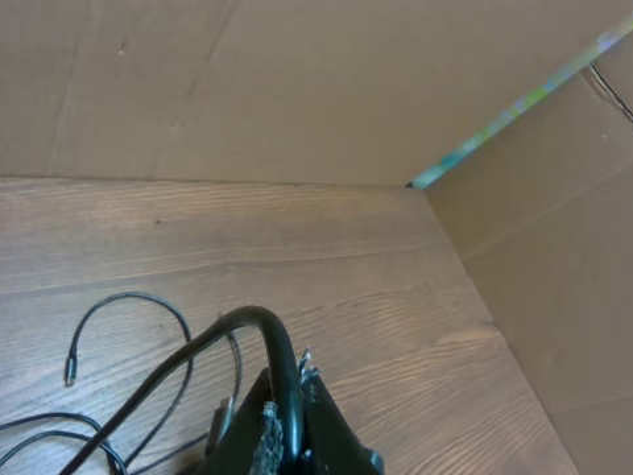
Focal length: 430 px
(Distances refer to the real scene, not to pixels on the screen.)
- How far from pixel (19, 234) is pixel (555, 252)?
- About 97.5 cm, straight-line.
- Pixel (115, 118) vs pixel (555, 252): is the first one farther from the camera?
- No.
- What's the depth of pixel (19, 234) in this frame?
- It's about 50.6 cm away.
